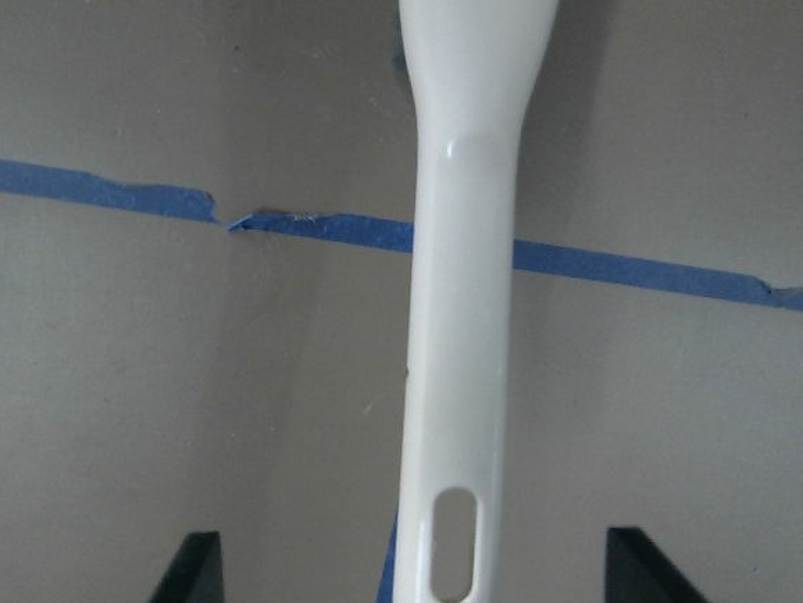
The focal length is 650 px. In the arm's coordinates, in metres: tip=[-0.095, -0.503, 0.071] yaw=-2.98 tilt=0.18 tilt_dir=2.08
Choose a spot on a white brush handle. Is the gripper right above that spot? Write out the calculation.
White brush handle: at (475, 34)
Spot straight below the gripper: (410, 546)
Error right in the image ~ 0.017 m
Error up in the image ~ 0.120 m
Image right, in the arm's axes = (cos(yaw), sin(yaw)) = (cos(-2.98), sin(-2.98)) = (-0.987, -0.161)
Image up, in the arm's axes = (-sin(yaw), cos(yaw)) = (0.161, -0.987)
Move = error right * image right + error up * image up = 0.017 * (-0.987, -0.161) + 0.120 * (0.161, -0.987) = (0.003, -0.121) m
Goal = tip + move = (-0.095, -0.503) + (0.003, -0.121) = (-0.092, -0.624) m
Distance to move = sqrt(0.003**2 + (-0.121)**2) = 0.121 m
Lined up (within 0.02 m)? 0.121 >= 0.02, so no
